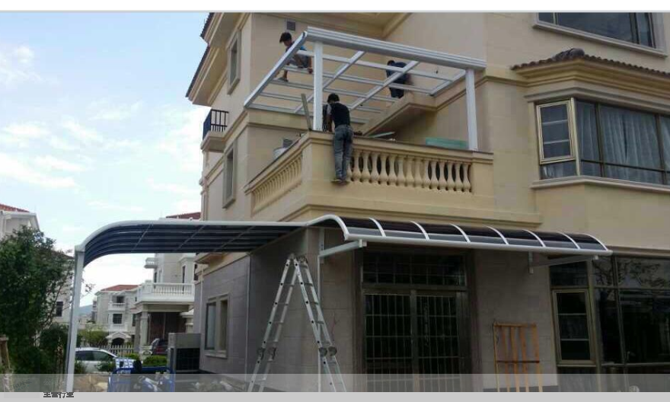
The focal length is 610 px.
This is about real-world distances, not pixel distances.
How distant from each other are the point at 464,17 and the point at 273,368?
7.89 meters

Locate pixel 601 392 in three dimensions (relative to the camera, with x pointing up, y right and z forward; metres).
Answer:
(-3.33, 4.63, 10.64)

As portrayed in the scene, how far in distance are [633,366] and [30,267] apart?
38.2 ft

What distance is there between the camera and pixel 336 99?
10.7m

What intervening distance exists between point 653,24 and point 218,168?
39.6ft

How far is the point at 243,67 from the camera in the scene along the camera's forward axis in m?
15.5

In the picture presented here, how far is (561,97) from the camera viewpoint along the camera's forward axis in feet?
38.2

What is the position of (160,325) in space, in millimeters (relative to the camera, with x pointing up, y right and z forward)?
(-8469, -11887, 41688)

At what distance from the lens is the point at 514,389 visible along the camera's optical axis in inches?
409

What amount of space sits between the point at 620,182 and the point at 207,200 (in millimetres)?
12896

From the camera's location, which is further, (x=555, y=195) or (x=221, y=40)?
(x=221, y=40)

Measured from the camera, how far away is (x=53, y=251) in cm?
1372

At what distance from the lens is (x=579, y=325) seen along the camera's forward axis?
1099 centimetres

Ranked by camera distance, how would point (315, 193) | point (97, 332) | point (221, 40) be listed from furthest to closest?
point (97, 332) > point (221, 40) > point (315, 193)

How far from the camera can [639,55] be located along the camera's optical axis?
1337 centimetres

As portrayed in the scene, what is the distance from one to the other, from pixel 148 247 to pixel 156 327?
32.6 metres

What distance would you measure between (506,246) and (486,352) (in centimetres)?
230

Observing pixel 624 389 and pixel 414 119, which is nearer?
pixel 624 389

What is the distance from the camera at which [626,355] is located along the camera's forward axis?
435 inches

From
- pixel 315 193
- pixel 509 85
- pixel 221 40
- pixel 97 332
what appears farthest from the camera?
pixel 97 332

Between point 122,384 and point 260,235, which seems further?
point 122,384

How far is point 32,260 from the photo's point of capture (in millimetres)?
12336

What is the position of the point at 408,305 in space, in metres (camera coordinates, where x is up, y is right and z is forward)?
(-1.76, 1.23, 10.29)
